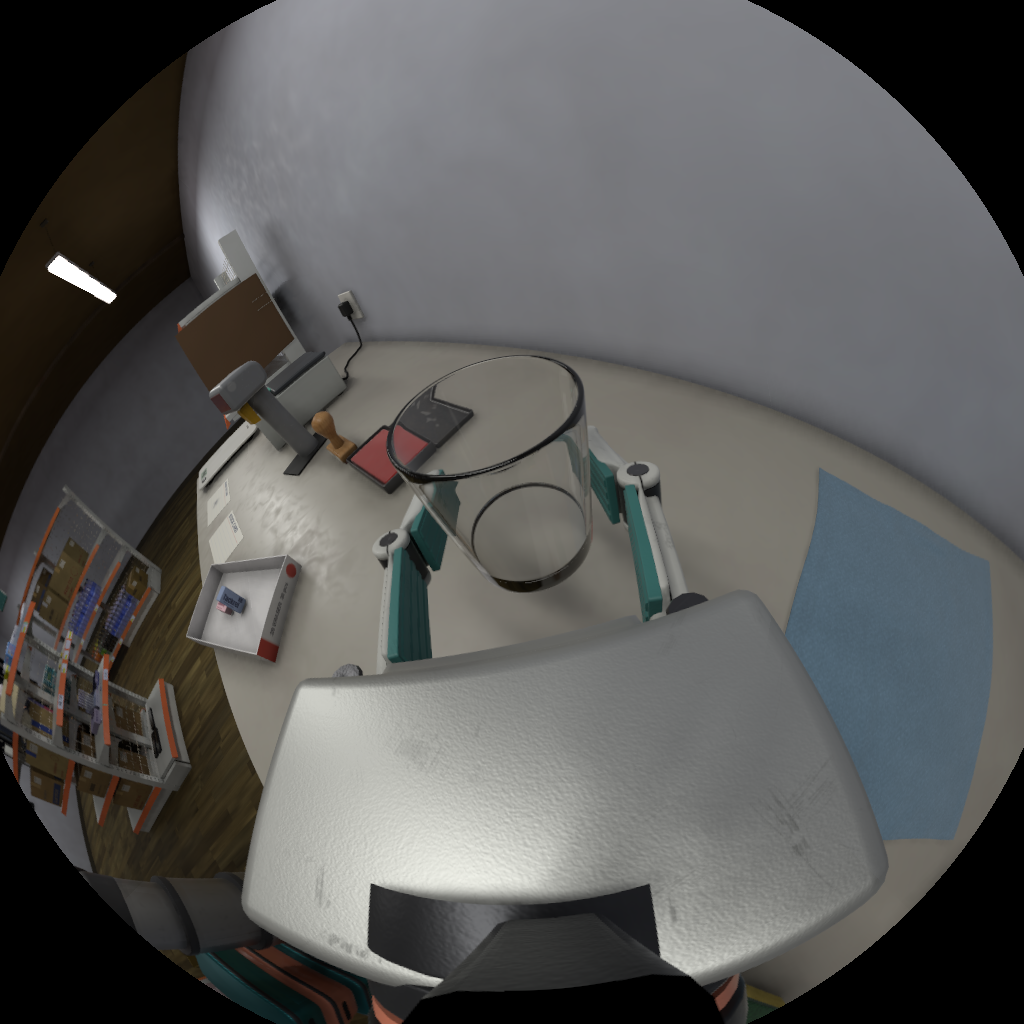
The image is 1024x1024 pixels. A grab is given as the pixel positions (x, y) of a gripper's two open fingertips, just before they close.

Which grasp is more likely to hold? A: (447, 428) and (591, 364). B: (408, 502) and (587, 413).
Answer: B

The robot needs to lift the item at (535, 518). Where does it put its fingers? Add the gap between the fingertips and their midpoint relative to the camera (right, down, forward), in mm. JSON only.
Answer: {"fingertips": [[407, 496], [594, 421]], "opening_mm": 90, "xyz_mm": [-5, -24, 146]}

